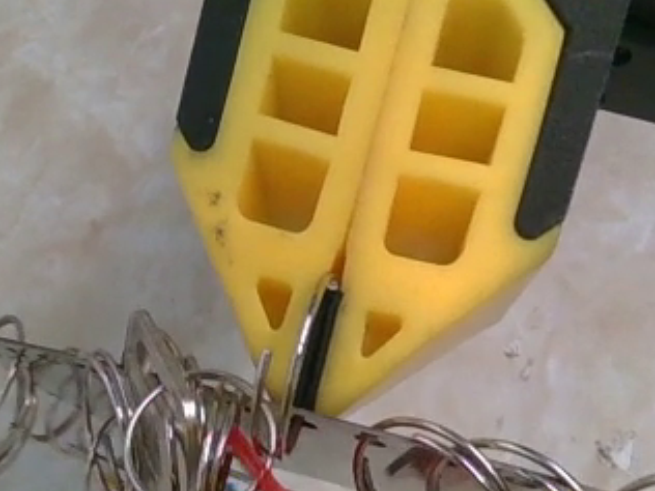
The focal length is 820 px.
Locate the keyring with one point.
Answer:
(336, 444)

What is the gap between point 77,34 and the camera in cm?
51.0

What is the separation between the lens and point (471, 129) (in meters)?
0.106

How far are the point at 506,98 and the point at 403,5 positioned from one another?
17mm

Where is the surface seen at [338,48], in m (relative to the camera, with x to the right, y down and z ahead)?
(0.001, -0.025, 0.104)

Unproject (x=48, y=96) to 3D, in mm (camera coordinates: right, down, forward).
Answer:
(-165, -88, 482)

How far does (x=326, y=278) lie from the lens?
103 mm

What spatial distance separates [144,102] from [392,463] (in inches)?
15.30

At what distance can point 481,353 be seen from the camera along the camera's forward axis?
0.339 meters

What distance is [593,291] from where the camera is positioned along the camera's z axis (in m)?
0.345

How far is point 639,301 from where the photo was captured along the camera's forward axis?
33.8 cm

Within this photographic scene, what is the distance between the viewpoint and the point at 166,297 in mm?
385

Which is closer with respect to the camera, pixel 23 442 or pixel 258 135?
pixel 258 135

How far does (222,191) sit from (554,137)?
42 mm

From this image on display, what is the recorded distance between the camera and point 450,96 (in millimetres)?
102

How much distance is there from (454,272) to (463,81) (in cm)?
2.4

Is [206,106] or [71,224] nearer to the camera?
[206,106]

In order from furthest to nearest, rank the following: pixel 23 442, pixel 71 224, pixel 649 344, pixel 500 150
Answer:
pixel 71 224 → pixel 23 442 → pixel 649 344 → pixel 500 150
